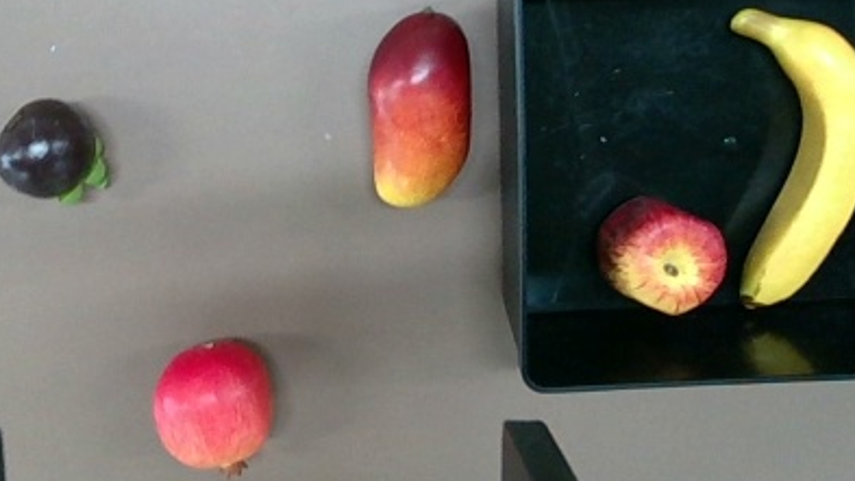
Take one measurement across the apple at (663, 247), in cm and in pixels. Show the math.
Real size ≈ 6.3 cm
Opposite edges: (638, 302), (682, 209)
Size in the image = √((682 - 638)² + (302 - 209)²) = 103 px
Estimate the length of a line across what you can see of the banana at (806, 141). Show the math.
Real size ≈ 15.8 cm
Opposite edges: (803, 20), (811, 273)
Size in the image = √((811 - 803)² + (273 - 20)²) = 253 px
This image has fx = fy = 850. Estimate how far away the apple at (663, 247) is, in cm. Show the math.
Distance = focal length · real size / size in the image = 850 · 6.3 / 103 = 52.0 cm
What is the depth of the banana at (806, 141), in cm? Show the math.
Distance = focal length · real size / size in the image = 850 · 15.8 / 253 = 53.1 cm
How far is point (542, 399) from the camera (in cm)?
58.5
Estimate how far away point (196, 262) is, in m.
0.57
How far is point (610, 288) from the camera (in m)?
0.57
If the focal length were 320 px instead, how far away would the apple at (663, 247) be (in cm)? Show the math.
Distance = focal length · real size / size in the image = 320 · 6.3 / 103 = 19.6 cm
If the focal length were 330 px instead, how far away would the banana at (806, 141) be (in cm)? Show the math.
Distance = focal length · real size / size in the image = 330 · 15.8 / 253 = 20.6 cm
